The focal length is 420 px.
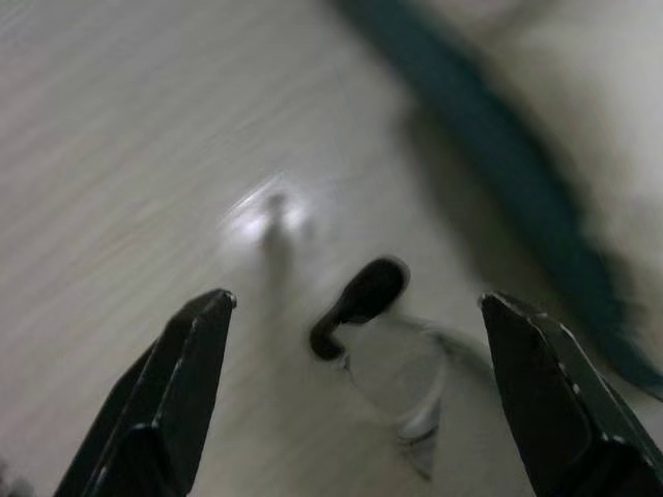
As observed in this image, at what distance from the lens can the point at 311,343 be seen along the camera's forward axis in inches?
23.63

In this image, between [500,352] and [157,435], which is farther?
[500,352]

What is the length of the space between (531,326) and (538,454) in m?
0.025

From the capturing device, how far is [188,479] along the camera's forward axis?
7.9 centimetres

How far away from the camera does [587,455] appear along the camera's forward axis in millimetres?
68

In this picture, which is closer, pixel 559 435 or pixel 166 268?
pixel 559 435

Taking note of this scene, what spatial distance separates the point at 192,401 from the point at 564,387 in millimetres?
69

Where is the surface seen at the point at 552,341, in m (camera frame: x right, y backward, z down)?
(0.043, -0.082, 0.018)

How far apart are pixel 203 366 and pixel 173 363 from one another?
0.013 meters

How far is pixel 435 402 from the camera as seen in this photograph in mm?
319

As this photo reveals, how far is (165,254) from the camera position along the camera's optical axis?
615 mm

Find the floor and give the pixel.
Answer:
(124, 154)

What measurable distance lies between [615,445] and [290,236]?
0.576 m

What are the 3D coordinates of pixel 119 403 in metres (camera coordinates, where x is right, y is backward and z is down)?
(-0.036, -0.071, 0.027)

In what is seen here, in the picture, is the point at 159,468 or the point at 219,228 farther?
the point at 219,228

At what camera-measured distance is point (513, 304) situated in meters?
0.099

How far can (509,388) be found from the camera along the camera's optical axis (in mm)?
96

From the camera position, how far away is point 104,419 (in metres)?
0.068
